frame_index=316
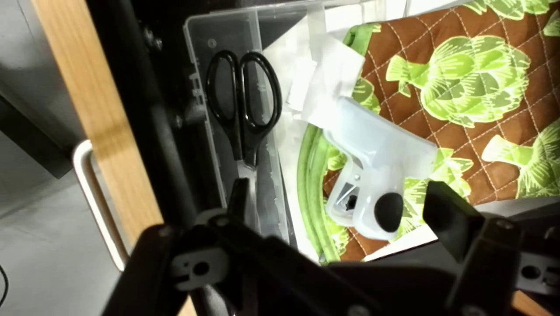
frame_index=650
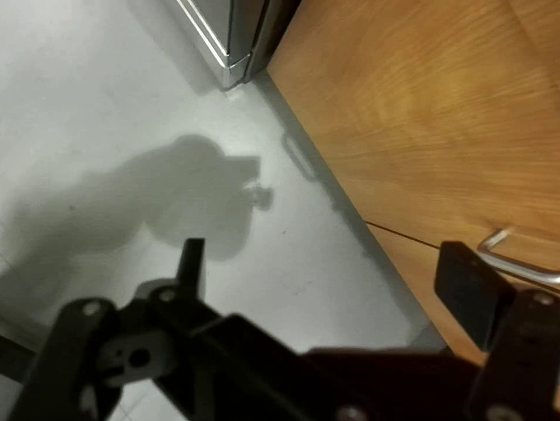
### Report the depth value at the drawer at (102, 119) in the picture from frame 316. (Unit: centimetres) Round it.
14

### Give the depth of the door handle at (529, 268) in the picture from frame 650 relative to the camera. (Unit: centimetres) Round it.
32

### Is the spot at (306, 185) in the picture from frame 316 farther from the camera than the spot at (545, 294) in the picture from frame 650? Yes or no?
yes

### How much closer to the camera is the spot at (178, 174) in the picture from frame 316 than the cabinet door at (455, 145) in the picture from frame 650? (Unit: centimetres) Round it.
19

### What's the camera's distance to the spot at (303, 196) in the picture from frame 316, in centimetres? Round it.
22

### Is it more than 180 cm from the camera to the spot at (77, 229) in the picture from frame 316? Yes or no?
no

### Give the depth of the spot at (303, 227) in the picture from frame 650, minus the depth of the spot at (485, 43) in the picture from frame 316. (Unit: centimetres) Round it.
78

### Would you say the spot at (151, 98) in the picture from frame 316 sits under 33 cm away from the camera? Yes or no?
yes

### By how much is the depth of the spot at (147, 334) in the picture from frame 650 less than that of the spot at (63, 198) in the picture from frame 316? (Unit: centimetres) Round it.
87

